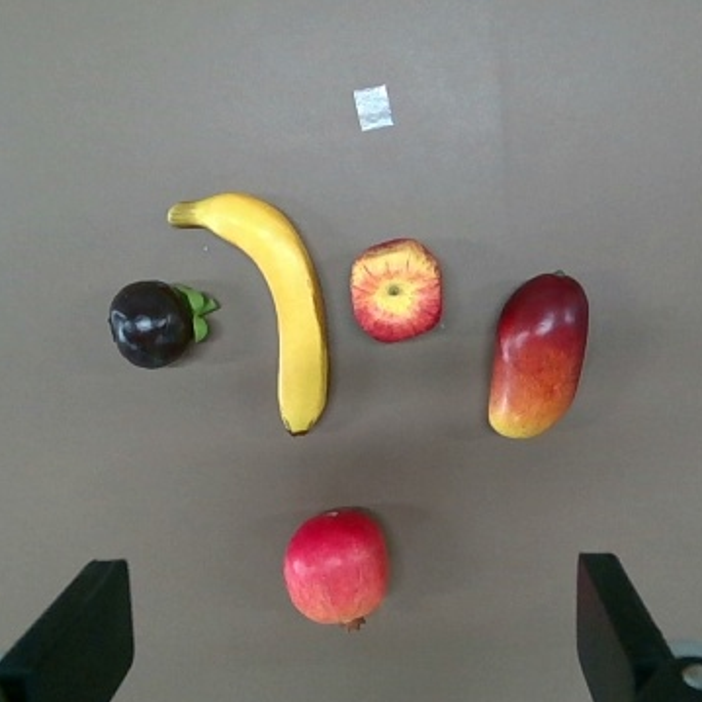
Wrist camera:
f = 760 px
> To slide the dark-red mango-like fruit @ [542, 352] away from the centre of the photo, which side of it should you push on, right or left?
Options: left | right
left
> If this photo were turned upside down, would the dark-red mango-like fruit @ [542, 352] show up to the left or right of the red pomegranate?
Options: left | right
left
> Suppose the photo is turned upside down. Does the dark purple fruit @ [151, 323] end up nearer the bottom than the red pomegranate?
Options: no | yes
yes
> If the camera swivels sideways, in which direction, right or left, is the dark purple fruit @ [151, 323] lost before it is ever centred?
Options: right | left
right
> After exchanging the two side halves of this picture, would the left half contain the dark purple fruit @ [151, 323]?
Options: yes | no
no
